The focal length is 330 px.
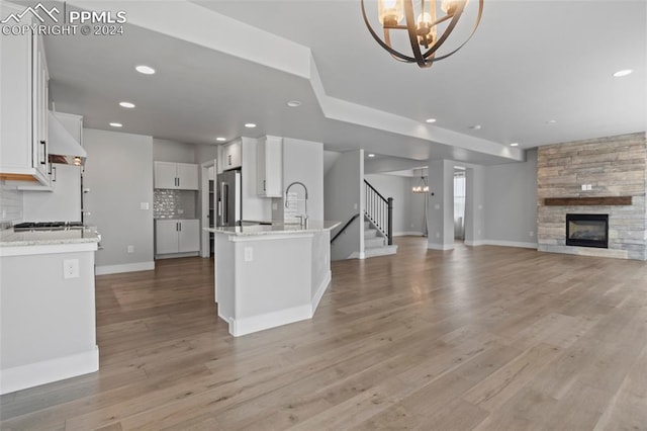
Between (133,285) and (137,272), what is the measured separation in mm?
1086

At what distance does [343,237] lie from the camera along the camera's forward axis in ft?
25.5

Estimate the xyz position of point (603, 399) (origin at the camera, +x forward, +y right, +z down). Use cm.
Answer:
(196, 167, 110)

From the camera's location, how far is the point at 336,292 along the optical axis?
4.38m

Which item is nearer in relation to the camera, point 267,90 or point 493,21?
point 493,21

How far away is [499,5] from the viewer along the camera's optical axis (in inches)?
102

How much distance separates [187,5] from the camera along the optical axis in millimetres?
2535

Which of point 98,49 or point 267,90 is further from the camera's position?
point 267,90

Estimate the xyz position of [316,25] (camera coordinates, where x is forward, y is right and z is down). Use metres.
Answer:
(2.86, -0.06, -1.65)

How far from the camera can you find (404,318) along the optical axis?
11.0 feet

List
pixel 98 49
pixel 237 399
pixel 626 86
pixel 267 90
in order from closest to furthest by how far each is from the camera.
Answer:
pixel 237 399 → pixel 98 49 → pixel 267 90 → pixel 626 86

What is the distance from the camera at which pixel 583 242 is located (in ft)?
25.8

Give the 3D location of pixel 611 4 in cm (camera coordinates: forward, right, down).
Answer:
(262, 230, -168)

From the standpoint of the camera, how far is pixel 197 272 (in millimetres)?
5754

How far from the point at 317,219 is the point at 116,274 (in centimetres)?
372

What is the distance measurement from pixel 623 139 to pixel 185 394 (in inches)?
376

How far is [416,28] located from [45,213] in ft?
16.7

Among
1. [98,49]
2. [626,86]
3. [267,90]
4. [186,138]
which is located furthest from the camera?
[186,138]

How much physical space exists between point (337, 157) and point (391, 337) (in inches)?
223

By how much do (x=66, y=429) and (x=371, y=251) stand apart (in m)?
6.46

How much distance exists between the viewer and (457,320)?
3.31 metres

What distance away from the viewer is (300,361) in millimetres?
2439

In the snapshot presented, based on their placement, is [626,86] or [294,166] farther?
[294,166]
